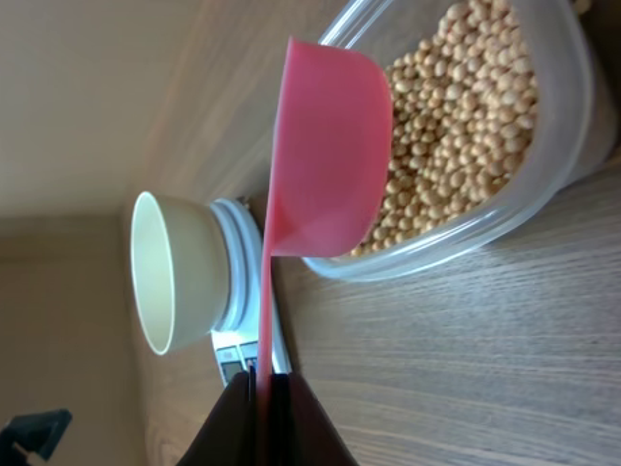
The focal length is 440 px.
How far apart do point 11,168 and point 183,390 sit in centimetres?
55.6

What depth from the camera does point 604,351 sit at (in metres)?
0.19

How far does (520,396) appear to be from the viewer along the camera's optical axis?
0.23 m

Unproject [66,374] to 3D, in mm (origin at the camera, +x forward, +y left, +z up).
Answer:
(1035, 606, -353)

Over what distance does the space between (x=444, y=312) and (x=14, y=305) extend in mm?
1120

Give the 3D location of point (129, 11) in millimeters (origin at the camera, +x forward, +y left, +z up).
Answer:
(526, 227, 277)

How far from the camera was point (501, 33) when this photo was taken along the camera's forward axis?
183 millimetres

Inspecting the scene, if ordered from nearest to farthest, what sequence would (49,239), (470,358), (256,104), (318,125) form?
(318,125), (470,358), (256,104), (49,239)

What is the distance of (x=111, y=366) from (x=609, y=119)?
1174 mm

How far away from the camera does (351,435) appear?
344 mm

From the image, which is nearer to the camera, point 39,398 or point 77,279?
point 39,398

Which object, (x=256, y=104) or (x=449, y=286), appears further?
(x=256, y=104)

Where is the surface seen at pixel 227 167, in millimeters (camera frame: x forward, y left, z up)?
(507, 97, 77)

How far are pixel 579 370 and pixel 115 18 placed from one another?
23.27 inches

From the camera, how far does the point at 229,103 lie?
491mm

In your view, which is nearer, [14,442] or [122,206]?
[14,442]

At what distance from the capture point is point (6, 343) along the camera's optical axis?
3.255ft

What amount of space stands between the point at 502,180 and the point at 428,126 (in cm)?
5.2

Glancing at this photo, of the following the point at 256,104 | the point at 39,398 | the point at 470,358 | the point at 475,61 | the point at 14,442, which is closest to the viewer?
the point at 475,61

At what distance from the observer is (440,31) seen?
0.21 m

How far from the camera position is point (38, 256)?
3.521 feet

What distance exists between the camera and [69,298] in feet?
3.55

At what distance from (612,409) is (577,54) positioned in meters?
0.15
